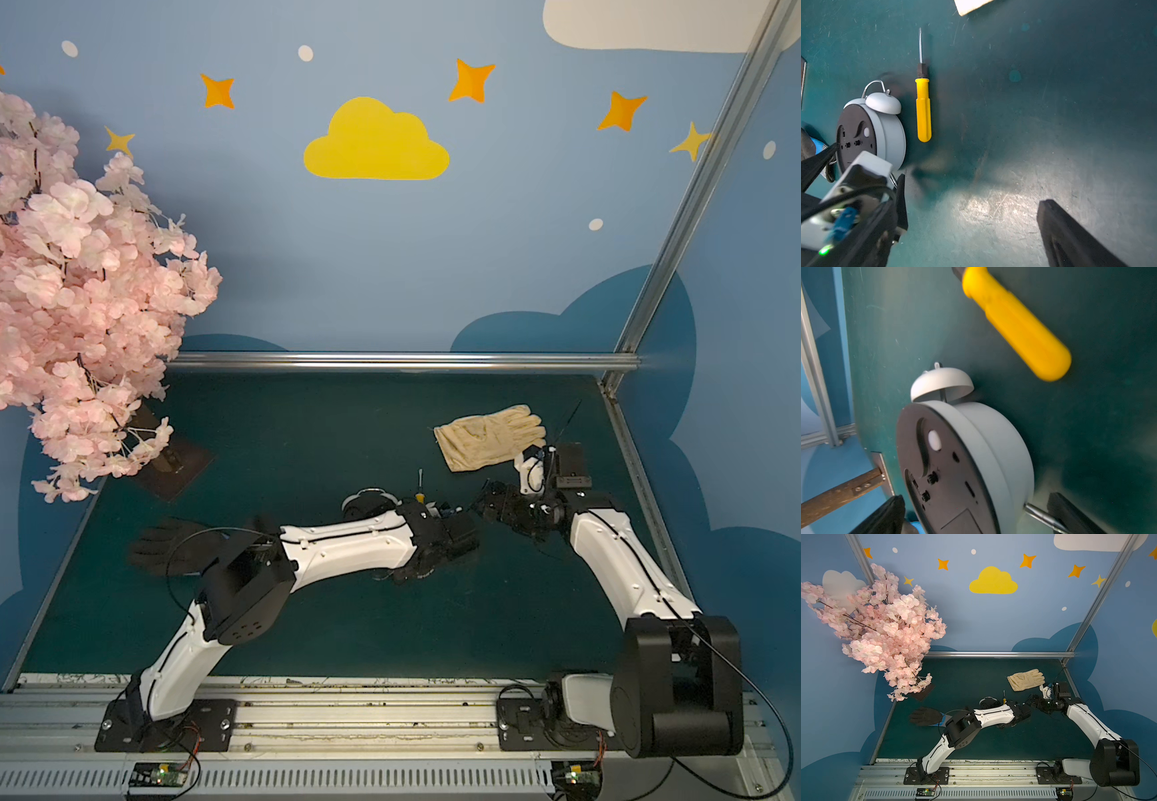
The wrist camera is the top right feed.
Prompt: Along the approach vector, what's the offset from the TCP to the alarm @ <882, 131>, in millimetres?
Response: 138

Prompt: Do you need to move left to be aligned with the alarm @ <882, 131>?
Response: Yes

